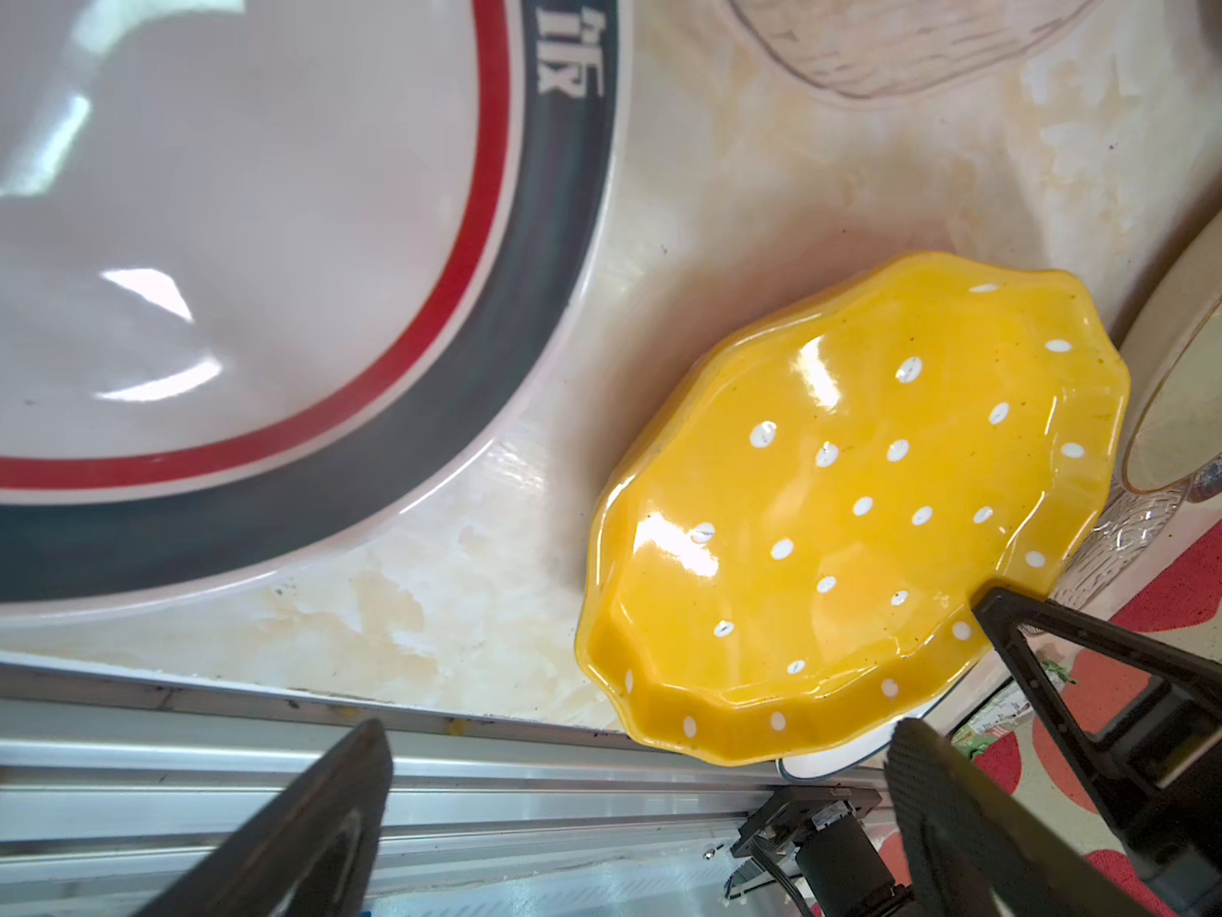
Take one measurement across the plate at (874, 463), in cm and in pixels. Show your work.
Physical size: about 19.2 cm
Edges: (575, 646), (1125, 371)
Apparent size = sqrt((1125 - 575)^2 + (646 - 371)^2) = 615 px
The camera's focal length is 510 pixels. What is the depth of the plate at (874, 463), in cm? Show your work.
Distance = focal length * physical size / apparent size = 510 * 19.2 / 615 = 15.9 cm
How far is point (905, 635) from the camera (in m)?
0.226
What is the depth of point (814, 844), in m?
0.423
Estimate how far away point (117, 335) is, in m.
0.091
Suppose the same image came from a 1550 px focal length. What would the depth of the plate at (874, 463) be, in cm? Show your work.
Distance = focal length * physical size / apparent size = 1550 * 19.2 / 615 = 48.4 cm
